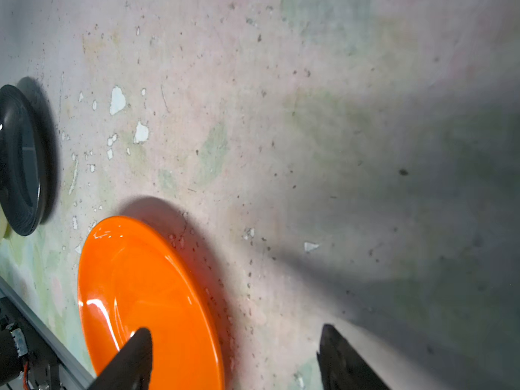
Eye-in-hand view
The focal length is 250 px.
After exchanging the two side halves of this picture, would the right half contain the black plate located at (18, 147)?
Answer:
yes
If the black plate located at (18, 147) swapped spots with whatever lies at the centre of the frame, would the black plate located at (18, 147) head left or right?
Answer:
right
If a crop mistakenly cut the part of the orange plate located at (136, 284) out of the photo, which half was kept, right or left?
Answer:
right
